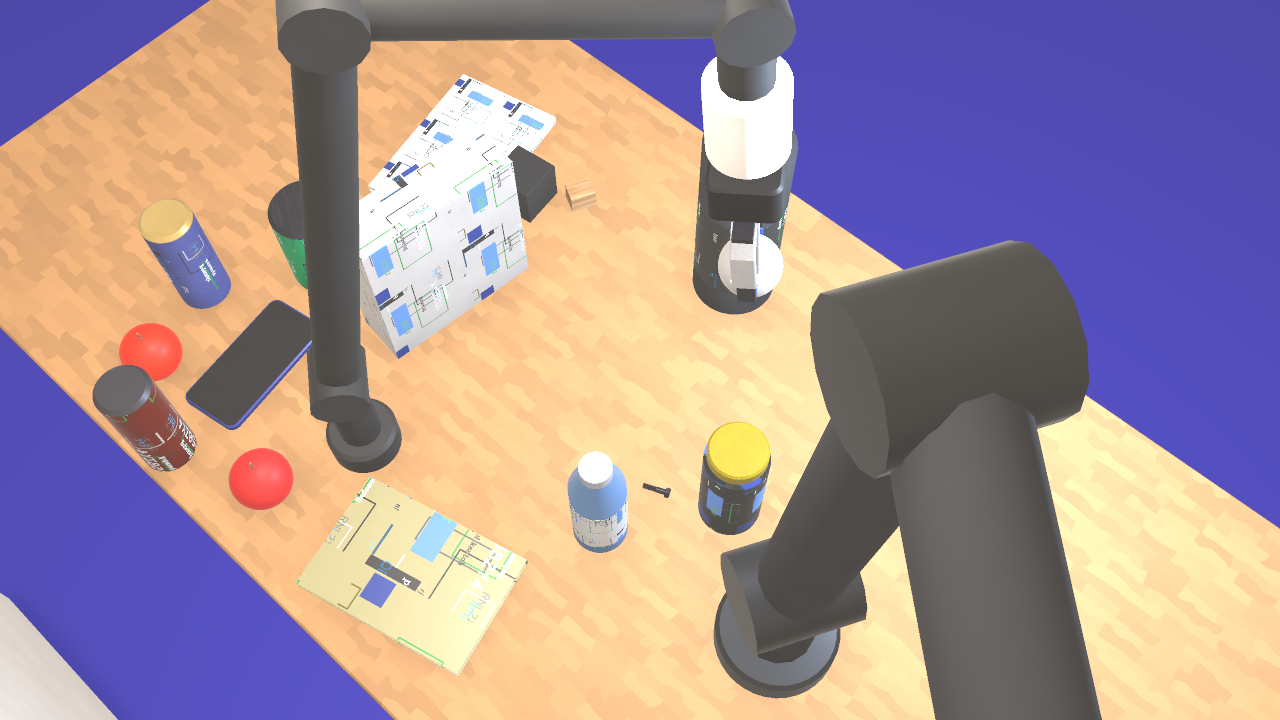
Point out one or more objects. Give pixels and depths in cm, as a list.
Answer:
- can (144, 417): 110.6 cm
- block (532, 182): 130.9 cm

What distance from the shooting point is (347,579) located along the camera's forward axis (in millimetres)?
1140

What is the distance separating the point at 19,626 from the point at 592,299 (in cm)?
111.4

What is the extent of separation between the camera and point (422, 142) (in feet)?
4.548

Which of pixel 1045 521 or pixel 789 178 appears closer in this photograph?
pixel 1045 521

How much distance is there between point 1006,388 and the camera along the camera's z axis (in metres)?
0.514

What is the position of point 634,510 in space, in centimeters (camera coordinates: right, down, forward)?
(-0.5, 14.7, 118.3)

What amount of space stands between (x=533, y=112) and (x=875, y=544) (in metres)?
0.823

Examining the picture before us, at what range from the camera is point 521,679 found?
1.105 metres

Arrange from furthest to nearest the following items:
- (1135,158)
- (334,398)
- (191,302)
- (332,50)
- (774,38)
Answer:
(1135,158) > (191,302) > (334,398) > (774,38) > (332,50)

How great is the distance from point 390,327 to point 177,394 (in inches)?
9.41

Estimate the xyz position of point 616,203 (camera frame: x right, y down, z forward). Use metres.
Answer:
(-0.026, -0.176, 1.357)

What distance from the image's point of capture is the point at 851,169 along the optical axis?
92.60 inches

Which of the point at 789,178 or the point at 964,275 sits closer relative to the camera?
the point at 964,275

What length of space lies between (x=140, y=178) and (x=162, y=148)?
0.151 feet

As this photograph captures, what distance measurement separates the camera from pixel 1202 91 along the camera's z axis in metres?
2.444

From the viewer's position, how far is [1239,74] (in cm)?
246.5

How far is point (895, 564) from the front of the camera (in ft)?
3.793
